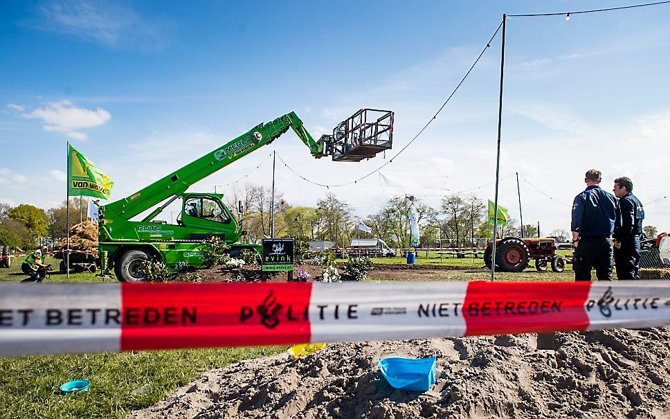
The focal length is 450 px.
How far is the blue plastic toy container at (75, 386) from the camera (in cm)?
482.4
